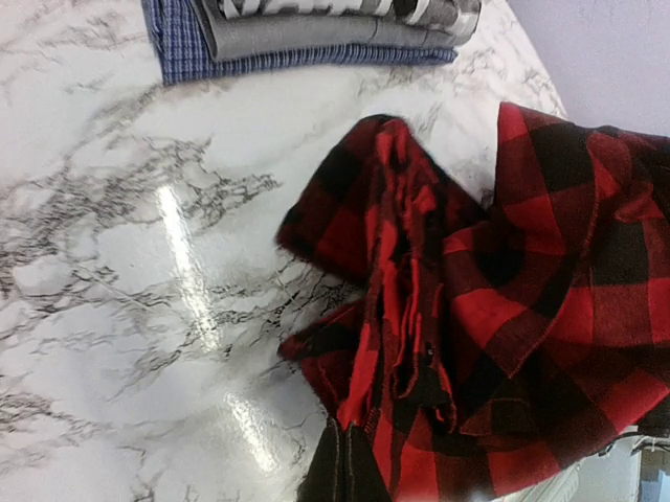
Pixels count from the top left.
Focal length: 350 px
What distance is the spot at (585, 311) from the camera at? Roughly 16.4 cm from the viewpoint.
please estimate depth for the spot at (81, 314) The camera is 16.2 cm from the spot at (81, 314).
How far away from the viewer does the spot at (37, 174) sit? About 15.7 cm from the camera.
